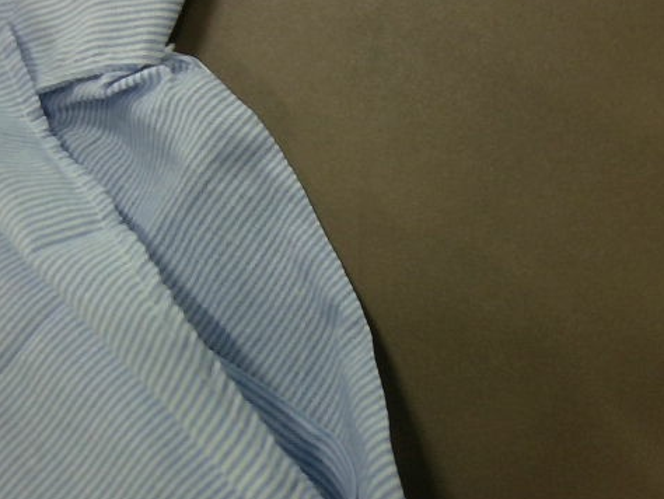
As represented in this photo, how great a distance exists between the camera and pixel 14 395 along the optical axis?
0.188 meters

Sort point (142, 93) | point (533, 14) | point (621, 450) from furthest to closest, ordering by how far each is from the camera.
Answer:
point (142, 93) → point (533, 14) → point (621, 450)

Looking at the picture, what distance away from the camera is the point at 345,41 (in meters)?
0.194

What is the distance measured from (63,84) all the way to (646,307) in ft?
0.630

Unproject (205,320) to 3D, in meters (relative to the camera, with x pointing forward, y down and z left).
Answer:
(0.189, 0.021, 0.037)

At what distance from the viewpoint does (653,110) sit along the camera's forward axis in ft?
0.534

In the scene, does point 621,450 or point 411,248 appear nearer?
point 621,450

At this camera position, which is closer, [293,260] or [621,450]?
[621,450]

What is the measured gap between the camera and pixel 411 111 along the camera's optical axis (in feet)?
0.602

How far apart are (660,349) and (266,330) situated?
0.331ft

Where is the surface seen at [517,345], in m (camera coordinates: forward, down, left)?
(0.165, 0.024, -0.047)

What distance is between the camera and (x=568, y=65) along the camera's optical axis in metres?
0.171

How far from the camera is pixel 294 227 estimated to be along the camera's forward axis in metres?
0.189

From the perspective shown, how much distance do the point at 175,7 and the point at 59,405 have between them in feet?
0.428

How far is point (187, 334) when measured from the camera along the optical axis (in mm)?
171

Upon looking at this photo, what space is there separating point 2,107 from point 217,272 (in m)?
0.097

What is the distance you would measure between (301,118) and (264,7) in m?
0.040

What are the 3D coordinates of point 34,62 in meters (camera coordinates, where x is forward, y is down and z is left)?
(0.229, -0.067, 0.106)

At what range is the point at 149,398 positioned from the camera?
0.180 metres

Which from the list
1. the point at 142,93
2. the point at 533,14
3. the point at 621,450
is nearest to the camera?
the point at 621,450

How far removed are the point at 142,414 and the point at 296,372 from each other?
44mm

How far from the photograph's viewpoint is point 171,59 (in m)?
0.214

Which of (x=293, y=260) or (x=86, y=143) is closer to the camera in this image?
(x=293, y=260)
